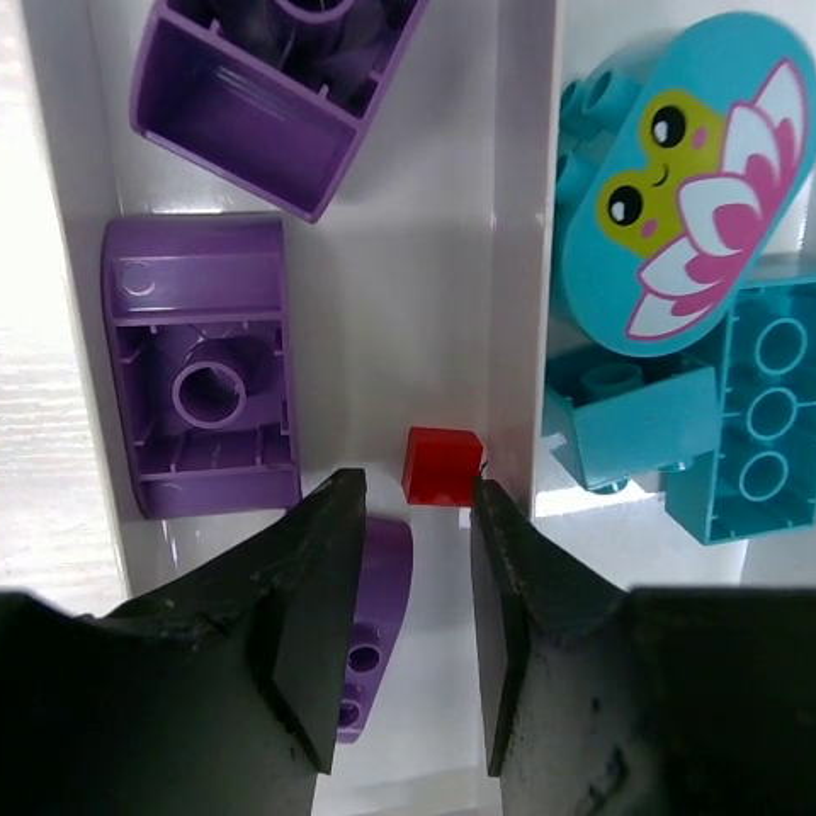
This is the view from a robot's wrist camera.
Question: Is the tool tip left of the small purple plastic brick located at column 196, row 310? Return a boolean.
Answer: False

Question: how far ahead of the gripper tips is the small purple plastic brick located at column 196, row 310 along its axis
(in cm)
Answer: 0.8

